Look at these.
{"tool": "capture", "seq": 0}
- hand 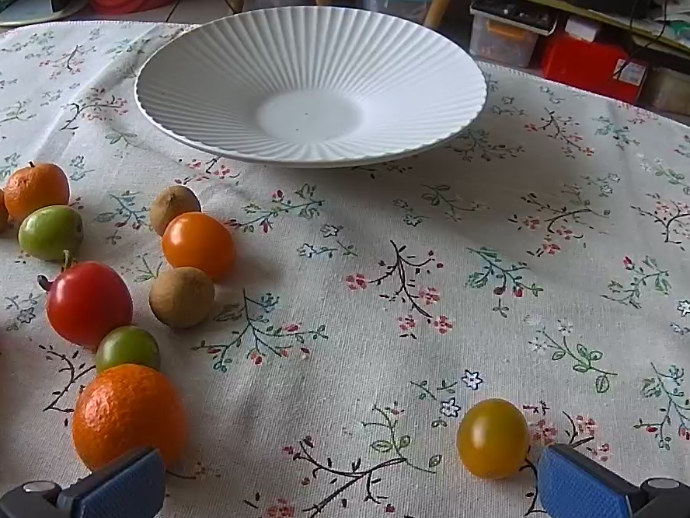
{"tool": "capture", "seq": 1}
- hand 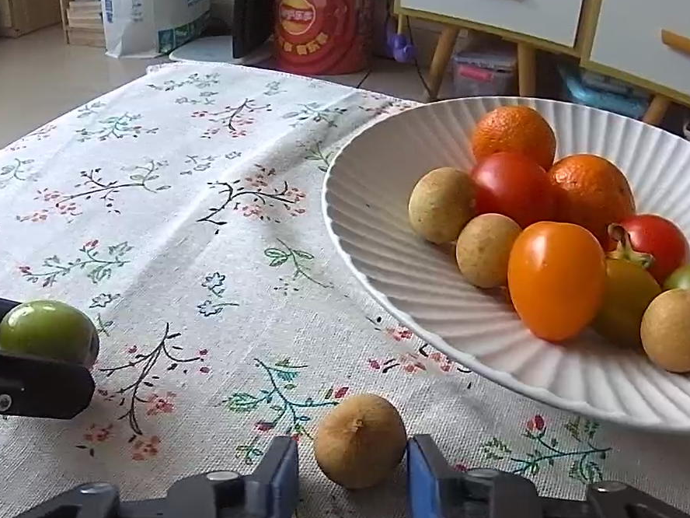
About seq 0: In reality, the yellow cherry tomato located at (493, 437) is 0.028 m wide.
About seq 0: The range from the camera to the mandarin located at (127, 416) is 0.178 m.
